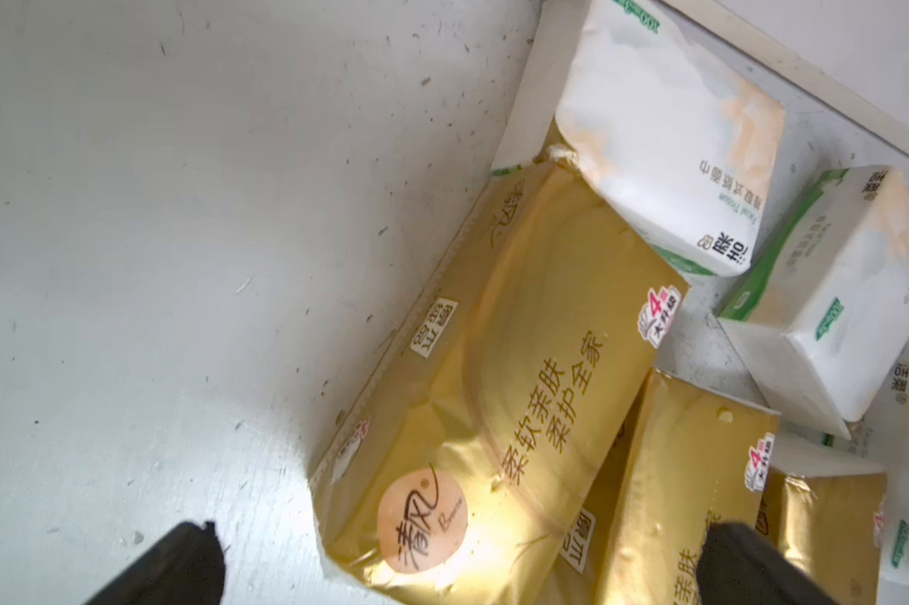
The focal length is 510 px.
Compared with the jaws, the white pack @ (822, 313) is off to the right.
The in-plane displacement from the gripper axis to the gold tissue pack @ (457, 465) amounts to 2 millimetres left and 47 millimetres down.
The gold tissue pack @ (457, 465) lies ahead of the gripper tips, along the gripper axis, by 62 millimetres.
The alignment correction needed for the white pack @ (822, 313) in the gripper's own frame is 199 millimetres right and 63 millimetres down.
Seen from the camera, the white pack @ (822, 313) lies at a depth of 281 millimetres.
